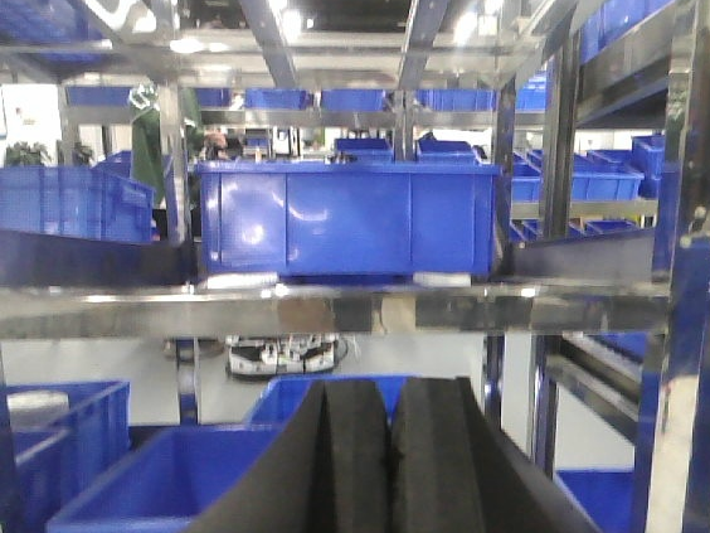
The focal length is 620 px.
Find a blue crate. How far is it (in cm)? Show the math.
Pixel: (283, 218)
Opposite edges: (201, 218), (491, 220)
Size in pixels = sqrt((491 - 201)^2 + (220 - 218)^2) = 290 px
Physical size ≈ 42.4 cm
Depth = focal length * physical size / size in pixels = 620 * 42.4 / 290 = 90.6 cm
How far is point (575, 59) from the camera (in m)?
1.12
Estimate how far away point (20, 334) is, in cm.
53.5
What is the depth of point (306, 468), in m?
0.08
